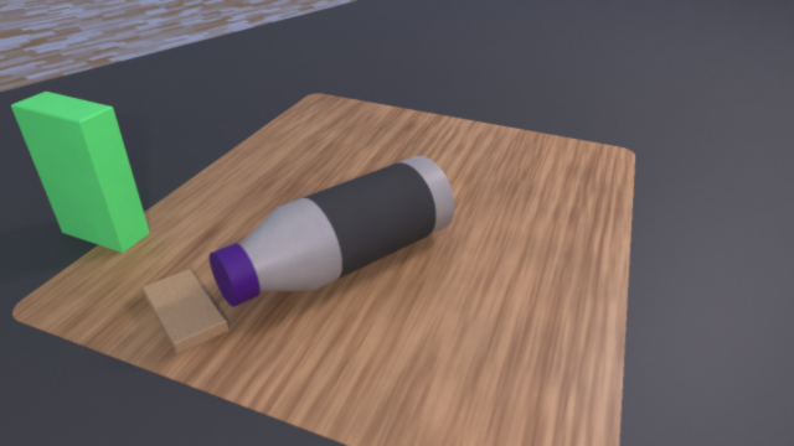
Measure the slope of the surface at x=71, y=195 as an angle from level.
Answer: 90°
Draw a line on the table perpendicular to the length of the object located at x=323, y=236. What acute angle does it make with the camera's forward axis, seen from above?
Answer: 39°
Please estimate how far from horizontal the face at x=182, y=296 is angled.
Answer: 0°
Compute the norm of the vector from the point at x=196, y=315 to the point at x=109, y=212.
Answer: 8.9cm
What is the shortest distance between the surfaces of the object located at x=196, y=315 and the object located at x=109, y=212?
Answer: 4.6cm
